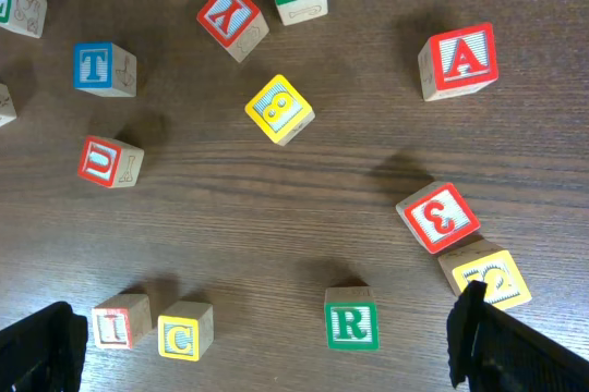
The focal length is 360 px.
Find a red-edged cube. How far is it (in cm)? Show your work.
Pixel: (437, 216)
Edge pixels: (413, 233), (463, 199)
Size in pixels = √((463 − 413)² + (233 − 199)²) = 60 px
Actual size ≈ 3.2 cm
Depth = focal length × actual size / size in pixels = 360 × 3.2 / 60 = 19.2 cm
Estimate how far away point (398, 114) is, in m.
0.225
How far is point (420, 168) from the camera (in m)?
0.224
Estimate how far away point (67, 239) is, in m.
0.294
